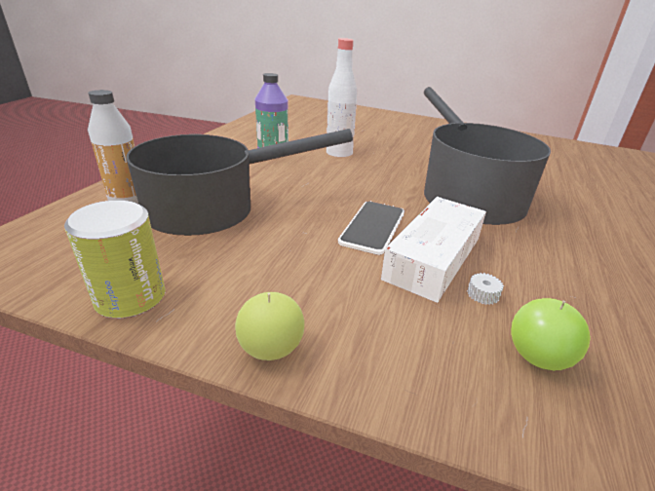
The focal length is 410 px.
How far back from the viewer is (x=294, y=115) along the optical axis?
1150 millimetres

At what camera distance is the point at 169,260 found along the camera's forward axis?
55.2 cm

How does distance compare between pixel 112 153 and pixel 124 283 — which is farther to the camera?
pixel 112 153

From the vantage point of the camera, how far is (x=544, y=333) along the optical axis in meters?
0.38

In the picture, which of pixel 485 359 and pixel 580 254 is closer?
pixel 485 359

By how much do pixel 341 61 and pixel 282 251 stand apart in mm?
449

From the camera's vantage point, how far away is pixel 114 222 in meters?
0.42

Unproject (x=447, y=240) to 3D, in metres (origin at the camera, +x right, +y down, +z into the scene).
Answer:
(0.159, -0.007, 0.526)

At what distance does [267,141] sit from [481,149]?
44.0cm

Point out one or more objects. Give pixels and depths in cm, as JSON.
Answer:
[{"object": "pot", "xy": [481, 174], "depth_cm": 62.6}, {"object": "phone", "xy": [371, 228], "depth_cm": 62.7}, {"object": "bottle", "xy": [271, 113], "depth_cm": 82.7}, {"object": "gear", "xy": [484, 288], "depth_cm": 49.3}]

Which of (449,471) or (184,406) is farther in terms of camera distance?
(184,406)

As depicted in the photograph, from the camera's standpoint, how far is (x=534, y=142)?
71.4 centimetres

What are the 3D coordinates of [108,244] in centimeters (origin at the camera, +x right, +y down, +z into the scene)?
(-20.9, -0.1, 40.5)

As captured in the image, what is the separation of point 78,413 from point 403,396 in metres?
1.10

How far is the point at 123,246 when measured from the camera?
1.357ft

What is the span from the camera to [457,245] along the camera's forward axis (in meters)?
0.52

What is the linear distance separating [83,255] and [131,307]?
7.3cm

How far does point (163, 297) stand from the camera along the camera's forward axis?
1.609 feet
